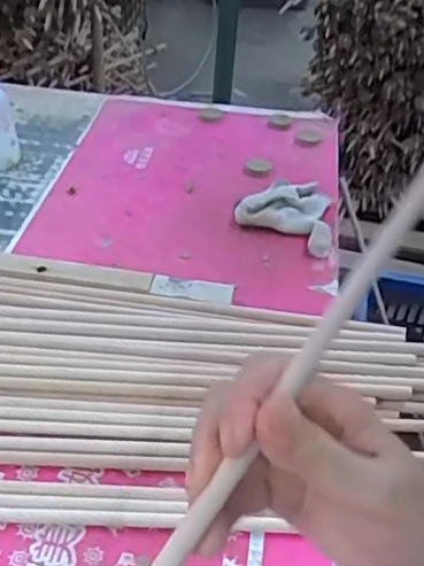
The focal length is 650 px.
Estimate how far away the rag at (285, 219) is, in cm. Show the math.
Endpoints: (236, 205), (332, 246)
True size ≈ 12.5 cm
Apparent size = √((332 − 236)² + (246 − 205)²) = 104 px
Depth = focal length × true size ÷ apparent size = 650 × 12.5 ÷ 104 = 78.1 cm
